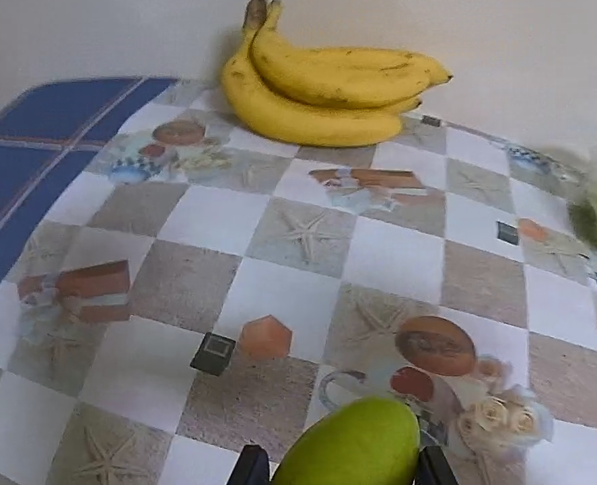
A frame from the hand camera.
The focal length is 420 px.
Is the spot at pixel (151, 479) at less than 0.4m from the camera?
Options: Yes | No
Yes
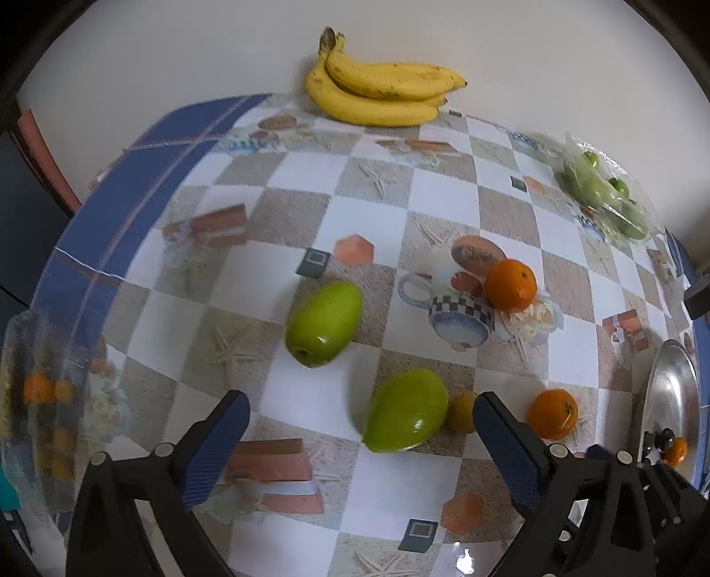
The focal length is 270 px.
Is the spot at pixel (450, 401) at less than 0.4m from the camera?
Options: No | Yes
Yes
